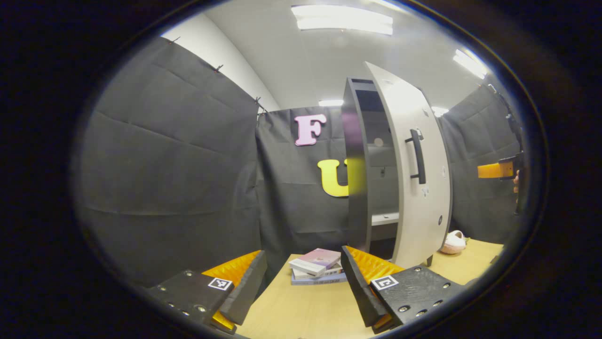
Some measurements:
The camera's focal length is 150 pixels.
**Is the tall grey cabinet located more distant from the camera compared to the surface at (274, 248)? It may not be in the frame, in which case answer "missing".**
nope

